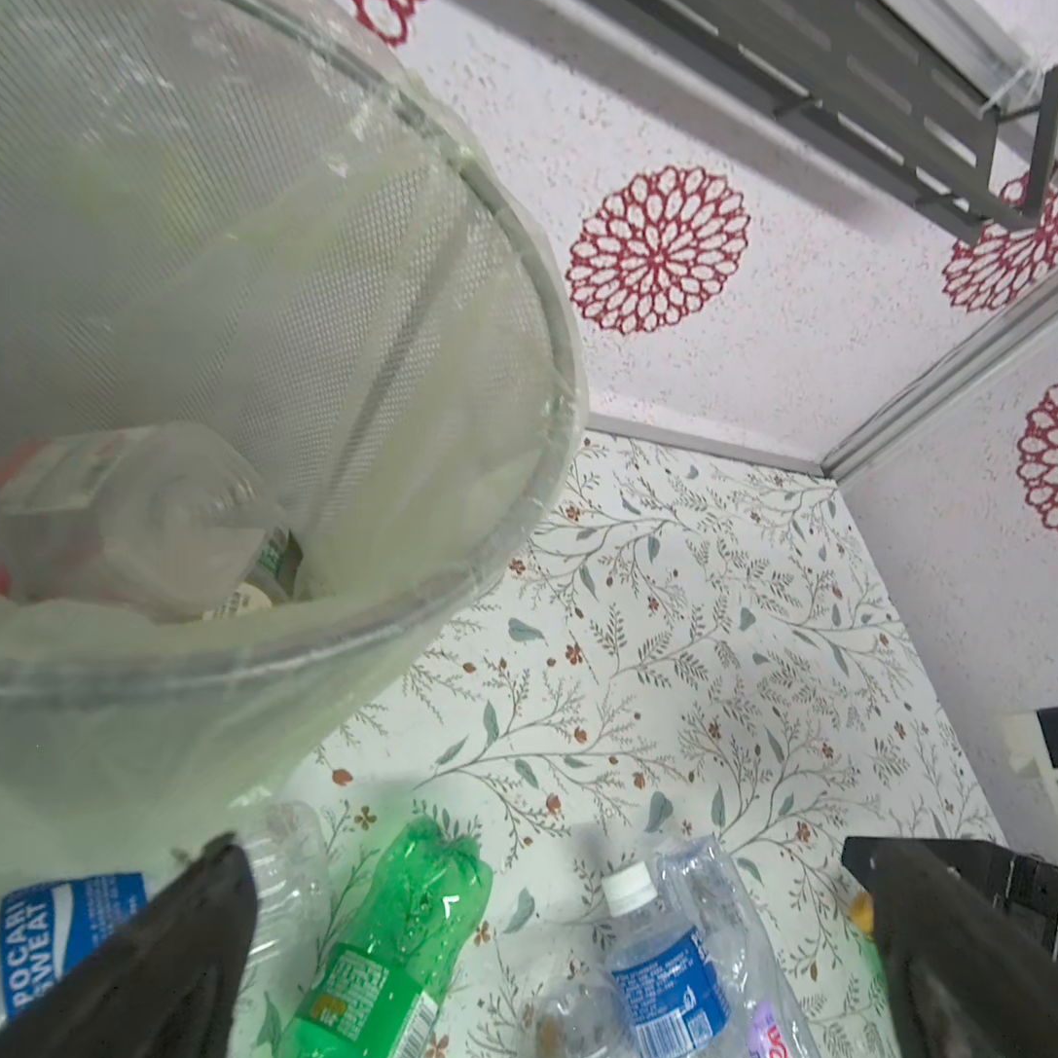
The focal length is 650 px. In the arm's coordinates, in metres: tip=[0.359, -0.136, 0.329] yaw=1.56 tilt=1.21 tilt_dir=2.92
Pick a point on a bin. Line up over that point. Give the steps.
Bin: pixel (148, 179)
Where the gripper would land: (252, 1017)
Error right in the picture ≈ -0.147 m
Error up in the picture ≈ 0.251 m
Picture right, in the arm's axes = (cos(yaw), sin(yaw)) = (cos(1.56), sin(1.56)) = (0.011, 1.000)
Picture up, in the arm's axes = (-sin(yaw), cos(yaw)) = (-1.000, 0.011)
Move = error right * picture right + error up * picture up = -0.147 * (0.011, 1.000) + 0.251 * (-1.000, 0.011) = (-0.253, -0.144) m
Target = tip + move = (0.359, -0.136) + (-0.253, -0.144) = (0.106, -0.280) m
Length of the move = sqrt((-0.253)^2 + (-0.144)^2) = 0.291 m
Lined up already (within 0.02 m)? 0.291 >= 0.02, so no
